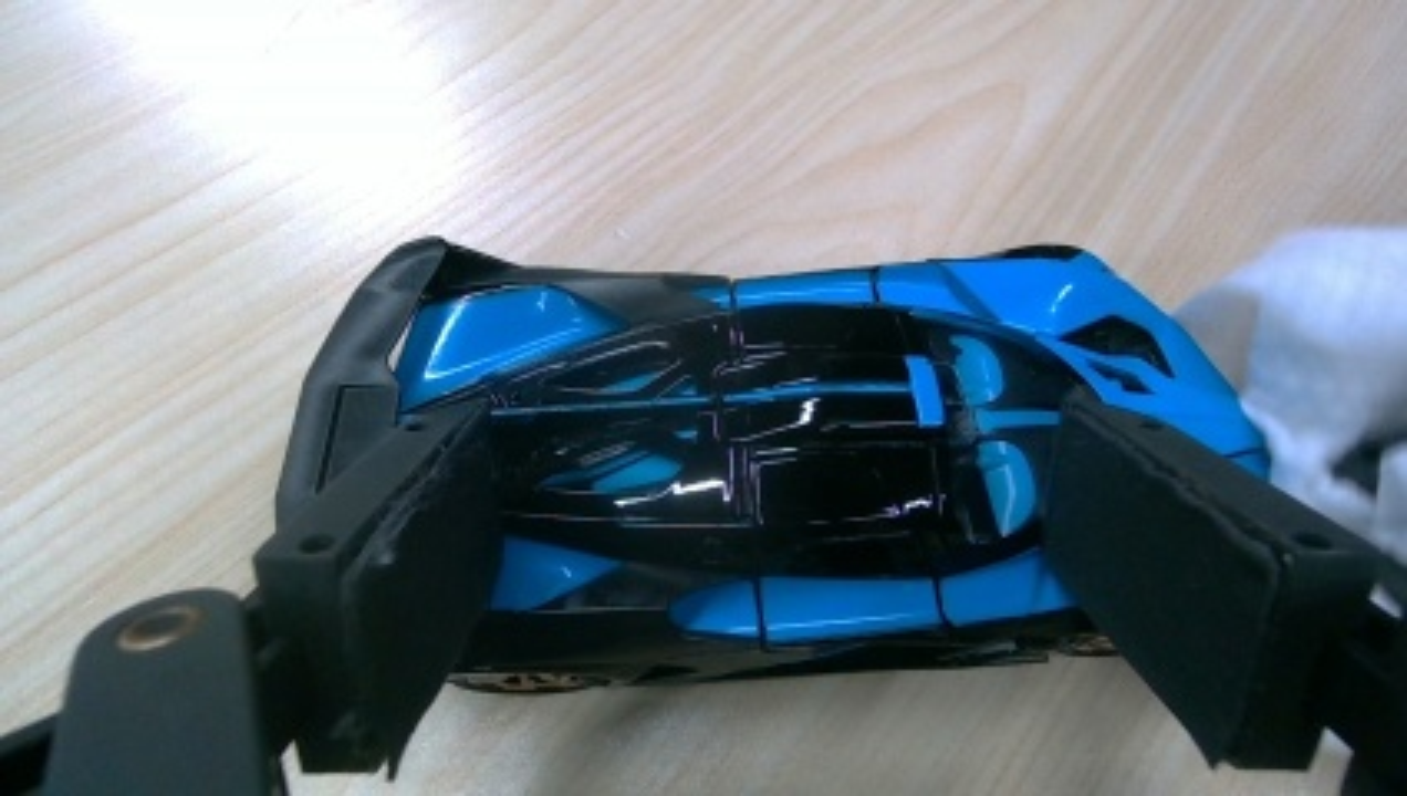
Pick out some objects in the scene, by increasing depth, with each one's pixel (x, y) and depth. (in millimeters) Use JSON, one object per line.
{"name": "blue black toy car", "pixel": [804, 472], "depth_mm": 103}
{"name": "white cloth", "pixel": [1312, 333], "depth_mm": 111}

